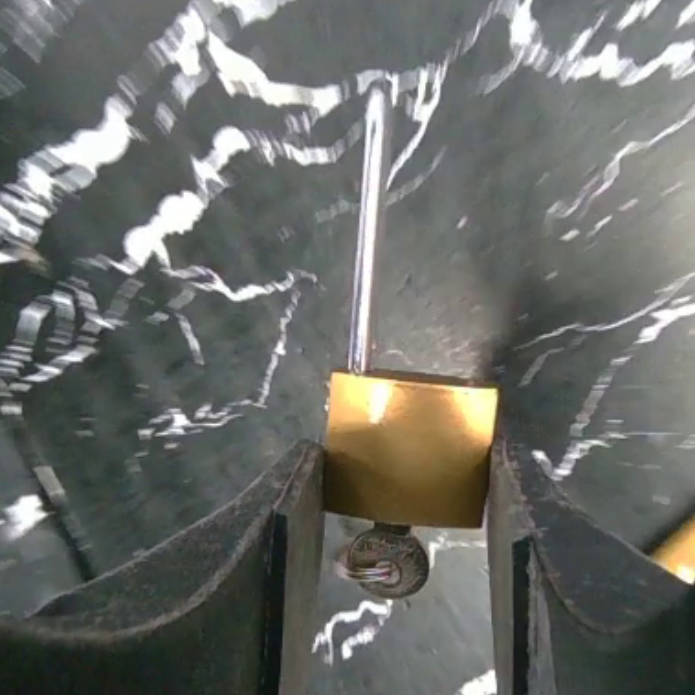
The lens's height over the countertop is twenty-one centimetres.
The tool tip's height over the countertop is seven centimetres.
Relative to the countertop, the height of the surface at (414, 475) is nine centimetres.
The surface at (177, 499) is zero centimetres above the countertop.
